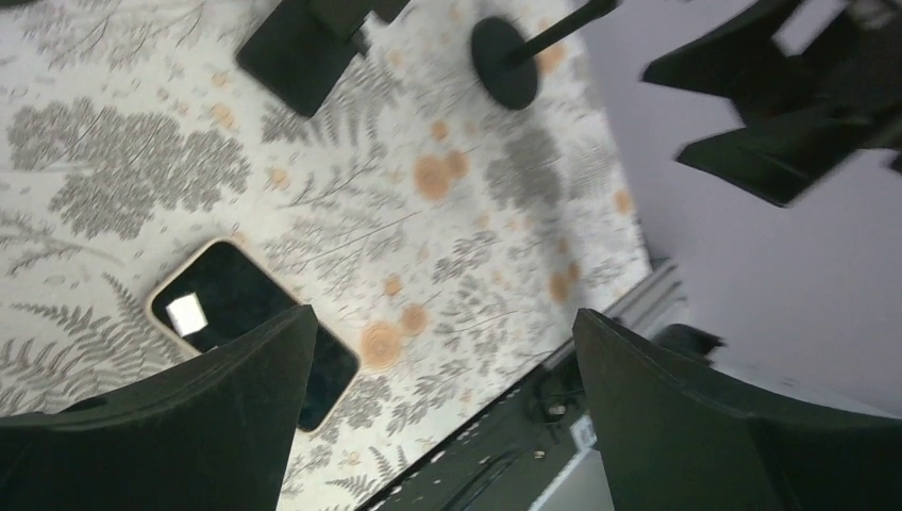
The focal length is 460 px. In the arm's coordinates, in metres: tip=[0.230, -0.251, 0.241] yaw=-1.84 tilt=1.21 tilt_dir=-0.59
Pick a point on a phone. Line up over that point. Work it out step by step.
Phone: pixel (220, 297)
Where the gripper would land: (237, 339)
Error right in the picture ≈ -0.017 m
Error up in the picture ≈ 0.027 m
Picture right, in the arm's axes = (cos(yaw), sin(yaw)) = (cos(-1.84), sin(-1.84)) = (-0.266, -0.964)
Picture up, in the arm's axes = (-sin(yaw), cos(yaw)) = (0.964, -0.266)
Move = error right * picture right + error up * picture up = -0.017 * (-0.266, -0.964) + 0.027 * (0.964, -0.266) = (0.031, 0.009) m
Goal = tip + move = (0.230, -0.251) + (0.031, 0.009) = (0.261, -0.242) m
Length of the move = sqrt(0.031^2 + 0.009^2) = 0.032 m
Lined up already (within 0.02 m)? 0.032 >= 0.02, so no
